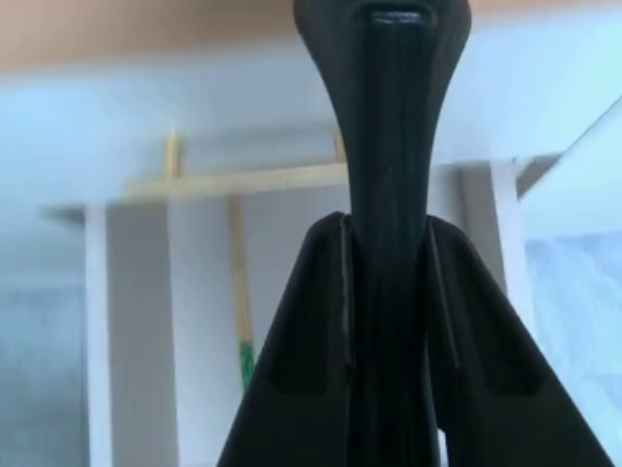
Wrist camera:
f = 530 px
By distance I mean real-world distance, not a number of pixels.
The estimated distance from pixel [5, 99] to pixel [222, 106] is 0.103 metres.
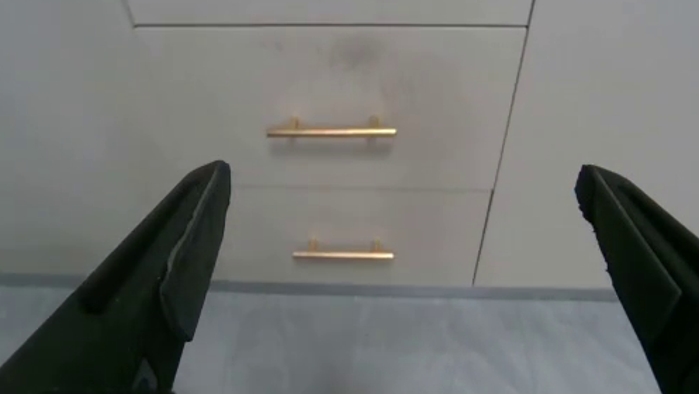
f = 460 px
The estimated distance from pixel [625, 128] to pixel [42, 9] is 0.689 metres.
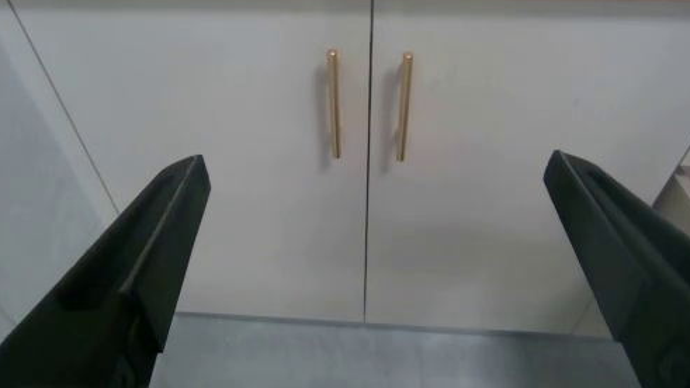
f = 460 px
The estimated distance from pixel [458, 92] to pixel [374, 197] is 0.213 metres.
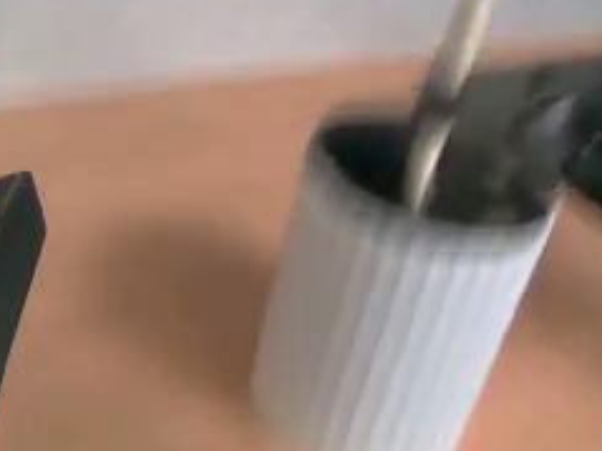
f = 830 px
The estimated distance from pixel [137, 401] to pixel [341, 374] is 0.144 metres.
